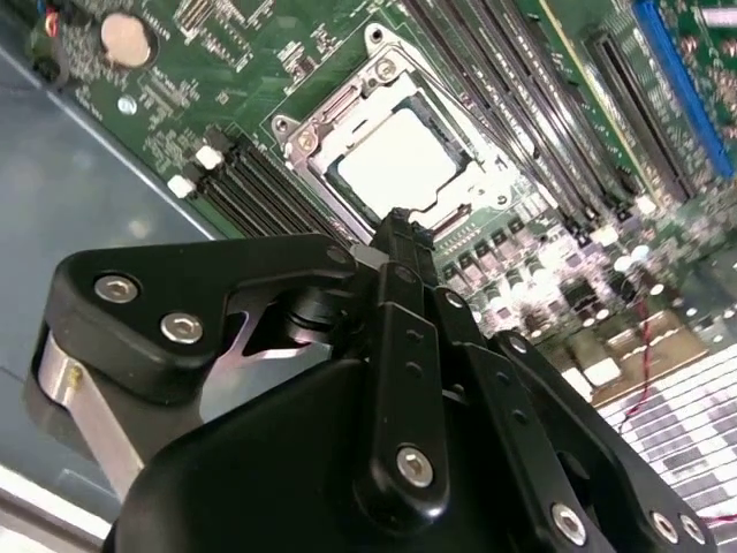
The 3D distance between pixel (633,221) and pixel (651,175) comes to 2.7cm.
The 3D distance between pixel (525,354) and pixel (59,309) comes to 9.9cm.
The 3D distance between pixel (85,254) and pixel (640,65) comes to 21.5cm.
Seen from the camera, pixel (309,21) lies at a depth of 18.5cm.
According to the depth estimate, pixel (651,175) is 21.2cm from the camera.
